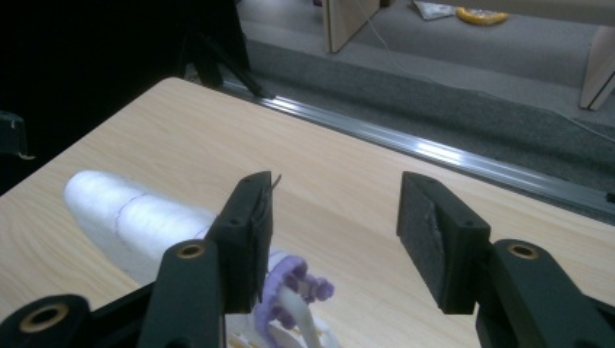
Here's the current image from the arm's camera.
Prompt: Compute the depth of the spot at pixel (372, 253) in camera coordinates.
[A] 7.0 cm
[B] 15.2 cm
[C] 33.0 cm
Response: C

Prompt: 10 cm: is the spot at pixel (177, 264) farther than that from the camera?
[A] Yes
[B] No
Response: B

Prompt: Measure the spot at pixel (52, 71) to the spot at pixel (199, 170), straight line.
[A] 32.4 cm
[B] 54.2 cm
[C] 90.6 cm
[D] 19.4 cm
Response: C

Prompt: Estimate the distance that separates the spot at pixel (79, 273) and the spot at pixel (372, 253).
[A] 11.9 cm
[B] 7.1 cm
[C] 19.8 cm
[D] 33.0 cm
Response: D

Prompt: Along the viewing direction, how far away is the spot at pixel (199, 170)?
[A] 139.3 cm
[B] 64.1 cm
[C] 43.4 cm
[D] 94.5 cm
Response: C

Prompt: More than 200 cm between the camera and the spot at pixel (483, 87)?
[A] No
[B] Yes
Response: A

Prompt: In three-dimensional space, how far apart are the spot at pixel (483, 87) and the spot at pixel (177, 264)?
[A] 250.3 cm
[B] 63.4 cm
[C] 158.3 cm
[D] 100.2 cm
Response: C

